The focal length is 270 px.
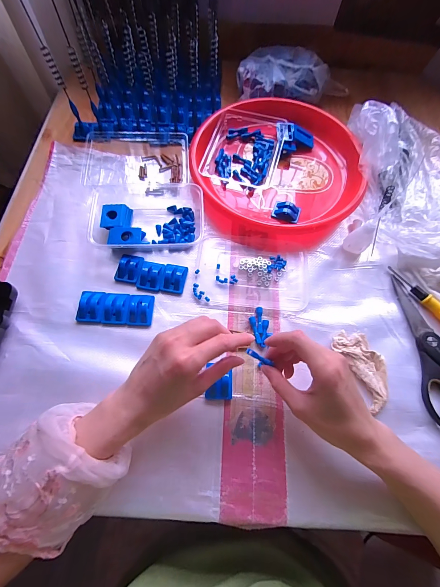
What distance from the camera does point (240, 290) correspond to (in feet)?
1.325

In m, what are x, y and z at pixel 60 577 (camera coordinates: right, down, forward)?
(-0.249, 0.444, 0.425)

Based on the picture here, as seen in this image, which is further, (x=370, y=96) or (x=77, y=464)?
(x=370, y=96)

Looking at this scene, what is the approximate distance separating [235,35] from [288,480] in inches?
35.69

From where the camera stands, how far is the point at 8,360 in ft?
1.141

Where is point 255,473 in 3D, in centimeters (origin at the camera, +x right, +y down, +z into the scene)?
(4.0, 20.5, 31.0)

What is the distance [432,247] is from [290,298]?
22.8cm

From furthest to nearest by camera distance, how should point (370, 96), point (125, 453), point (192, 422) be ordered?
point (370, 96), point (192, 422), point (125, 453)

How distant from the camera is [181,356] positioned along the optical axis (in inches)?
9.82

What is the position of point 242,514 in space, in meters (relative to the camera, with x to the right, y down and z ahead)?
(0.024, 0.242, 0.297)

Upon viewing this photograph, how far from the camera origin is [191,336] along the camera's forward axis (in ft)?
0.883

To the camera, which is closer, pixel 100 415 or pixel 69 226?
pixel 100 415

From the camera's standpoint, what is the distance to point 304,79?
54.4cm

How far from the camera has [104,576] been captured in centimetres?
46.0

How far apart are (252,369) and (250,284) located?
4.87 inches

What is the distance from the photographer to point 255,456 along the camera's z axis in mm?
317

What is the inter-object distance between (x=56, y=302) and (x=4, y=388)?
0.391 feet

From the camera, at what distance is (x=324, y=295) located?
0.406 meters

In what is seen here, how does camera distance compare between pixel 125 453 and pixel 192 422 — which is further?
pixel 192 422

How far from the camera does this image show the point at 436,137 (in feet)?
1.549

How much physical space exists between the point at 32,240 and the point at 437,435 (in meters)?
0.624

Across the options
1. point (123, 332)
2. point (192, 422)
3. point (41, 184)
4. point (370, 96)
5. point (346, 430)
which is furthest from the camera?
point (370, 96)

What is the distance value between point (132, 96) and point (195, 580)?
76.0cm
